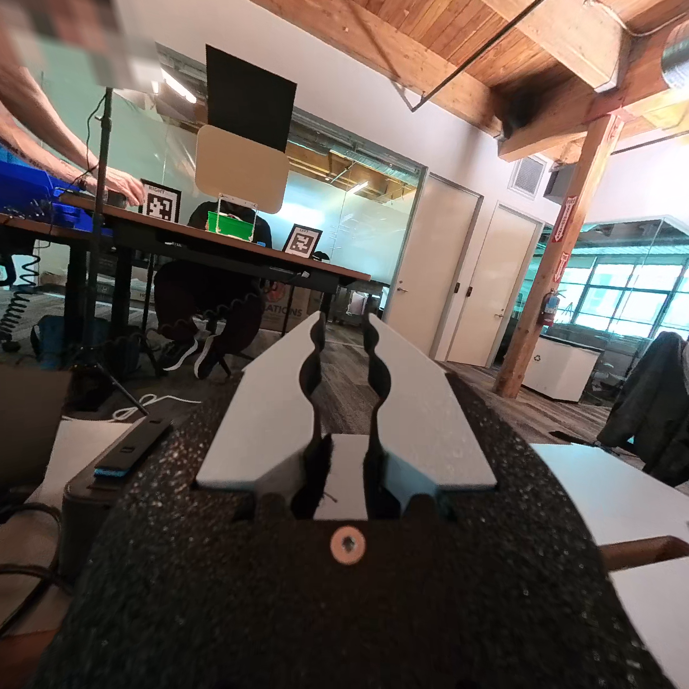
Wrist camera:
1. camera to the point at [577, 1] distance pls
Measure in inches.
Somewhere near 89.9 inches.
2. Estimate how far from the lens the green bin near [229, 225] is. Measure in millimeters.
Roughly 1278 millimeters.
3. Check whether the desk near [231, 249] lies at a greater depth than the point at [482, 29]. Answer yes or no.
no
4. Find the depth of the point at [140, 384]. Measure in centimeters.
The depth is 161.5 centimeters.
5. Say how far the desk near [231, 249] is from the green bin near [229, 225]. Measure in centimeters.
11.0 centimeters
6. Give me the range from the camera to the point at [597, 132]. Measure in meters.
2.772 meters from the camera.
